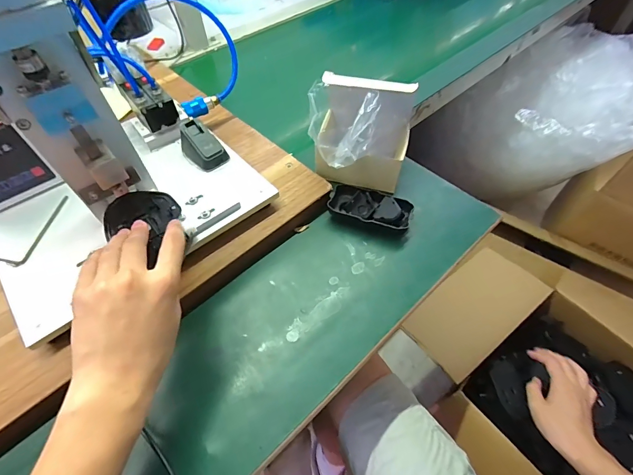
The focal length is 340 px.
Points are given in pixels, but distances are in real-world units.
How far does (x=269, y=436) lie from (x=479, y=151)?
3.622 ft

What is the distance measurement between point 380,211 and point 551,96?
89.1 cm

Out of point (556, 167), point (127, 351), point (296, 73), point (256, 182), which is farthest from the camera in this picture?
point (556, 167)

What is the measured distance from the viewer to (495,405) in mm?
660

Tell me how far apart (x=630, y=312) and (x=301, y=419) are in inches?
41.18

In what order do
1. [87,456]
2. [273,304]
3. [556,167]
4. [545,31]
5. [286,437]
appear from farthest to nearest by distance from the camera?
[556,167], [545,31], [273,304], [286,437], [87,456]

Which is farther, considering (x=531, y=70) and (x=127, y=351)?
(x=531, y=70)

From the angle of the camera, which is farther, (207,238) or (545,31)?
(545,31)

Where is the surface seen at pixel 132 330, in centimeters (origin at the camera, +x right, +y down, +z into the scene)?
(-14.1, 7.2, 26.1)

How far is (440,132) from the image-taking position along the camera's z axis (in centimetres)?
113.0

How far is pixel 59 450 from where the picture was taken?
0.22 metres

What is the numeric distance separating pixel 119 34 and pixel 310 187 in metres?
0.66

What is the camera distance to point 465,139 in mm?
1119

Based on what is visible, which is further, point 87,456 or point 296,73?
point 296,73

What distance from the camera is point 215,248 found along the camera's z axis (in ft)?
1.36

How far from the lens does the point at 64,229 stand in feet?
1.37

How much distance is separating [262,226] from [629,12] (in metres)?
1.99

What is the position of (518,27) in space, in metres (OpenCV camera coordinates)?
(0.497, -0.514, 0.839)

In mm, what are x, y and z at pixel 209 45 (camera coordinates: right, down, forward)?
(-239, -428, 779)

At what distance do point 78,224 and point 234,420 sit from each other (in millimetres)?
301

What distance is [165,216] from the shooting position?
36.3 cm

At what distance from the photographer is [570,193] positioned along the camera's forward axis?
1110mm

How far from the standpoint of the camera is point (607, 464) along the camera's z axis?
0.42 meters
